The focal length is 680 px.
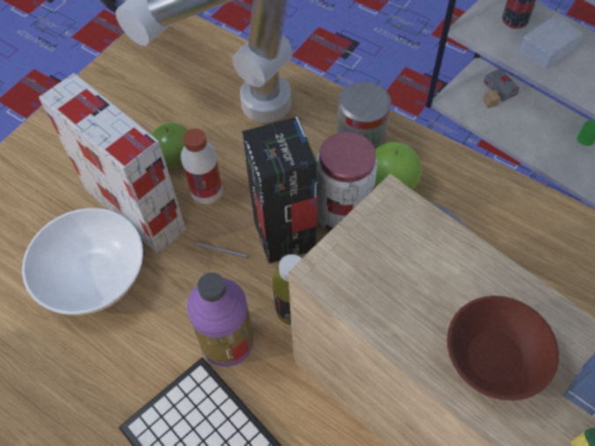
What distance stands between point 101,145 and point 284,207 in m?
0.229

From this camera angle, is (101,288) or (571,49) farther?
(571,49)

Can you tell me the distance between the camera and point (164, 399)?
0.825m

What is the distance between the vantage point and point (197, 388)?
0.832 metres

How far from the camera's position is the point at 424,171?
1016 millimetres

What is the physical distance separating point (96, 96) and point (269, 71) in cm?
26.1

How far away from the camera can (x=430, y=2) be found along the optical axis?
2.549 meters

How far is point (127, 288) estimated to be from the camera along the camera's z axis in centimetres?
86.9

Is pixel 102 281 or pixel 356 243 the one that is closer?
pixel 356 243

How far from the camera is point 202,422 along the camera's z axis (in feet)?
2.668

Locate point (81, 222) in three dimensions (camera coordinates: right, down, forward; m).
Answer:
(-0.301, -0.001, 0.944)

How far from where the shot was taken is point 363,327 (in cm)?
62.9

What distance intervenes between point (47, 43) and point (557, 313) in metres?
2.292

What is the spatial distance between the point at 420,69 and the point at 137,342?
69.52 inches

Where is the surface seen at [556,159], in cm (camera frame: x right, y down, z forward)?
(82.1, -20.1, 214.2)

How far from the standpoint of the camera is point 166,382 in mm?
854

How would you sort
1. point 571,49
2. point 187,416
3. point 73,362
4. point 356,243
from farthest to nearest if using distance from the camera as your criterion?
point 571,49 → point 73,362 → point 187,416 → point 356,243
